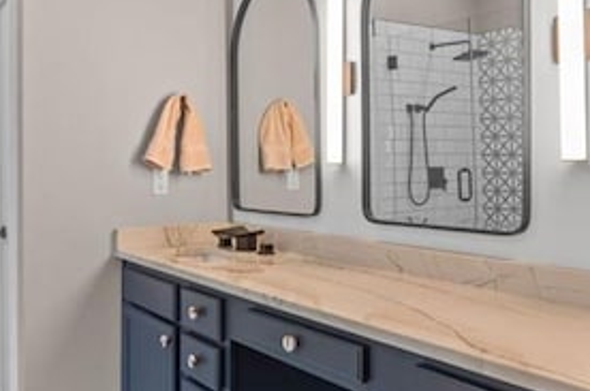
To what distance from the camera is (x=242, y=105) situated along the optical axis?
9.39 feet

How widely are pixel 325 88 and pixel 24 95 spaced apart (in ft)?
3.73

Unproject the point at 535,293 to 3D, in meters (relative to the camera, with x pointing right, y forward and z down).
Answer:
(0.63, 1.73, 0.26)

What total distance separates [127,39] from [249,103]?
58 centimetres

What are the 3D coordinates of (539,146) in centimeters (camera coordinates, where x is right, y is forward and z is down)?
(65, 174, -13)

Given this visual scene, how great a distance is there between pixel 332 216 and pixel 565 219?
93cm

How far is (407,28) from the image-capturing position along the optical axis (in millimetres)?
2120

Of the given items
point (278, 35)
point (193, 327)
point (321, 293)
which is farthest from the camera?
point (278, 35)

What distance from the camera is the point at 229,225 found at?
9.64 feet

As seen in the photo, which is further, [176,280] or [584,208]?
[176,280]

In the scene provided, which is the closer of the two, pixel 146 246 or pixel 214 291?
pixel 214 291

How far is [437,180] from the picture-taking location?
6.71 ft

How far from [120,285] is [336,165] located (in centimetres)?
104

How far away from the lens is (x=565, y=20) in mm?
1624

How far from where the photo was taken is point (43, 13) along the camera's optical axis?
245 cm

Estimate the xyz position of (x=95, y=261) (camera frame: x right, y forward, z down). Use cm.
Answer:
(-81, 261, 27)

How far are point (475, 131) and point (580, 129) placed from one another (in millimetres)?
352

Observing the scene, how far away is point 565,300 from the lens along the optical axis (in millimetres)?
1666

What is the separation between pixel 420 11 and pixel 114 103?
1292 mm

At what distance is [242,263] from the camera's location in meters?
2.32

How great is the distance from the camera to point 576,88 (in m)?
1.61

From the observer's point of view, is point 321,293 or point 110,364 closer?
point 321,293

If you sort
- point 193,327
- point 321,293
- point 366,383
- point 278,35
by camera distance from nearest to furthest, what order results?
point 366,383
point 321,293
point 193,327
point 278,35
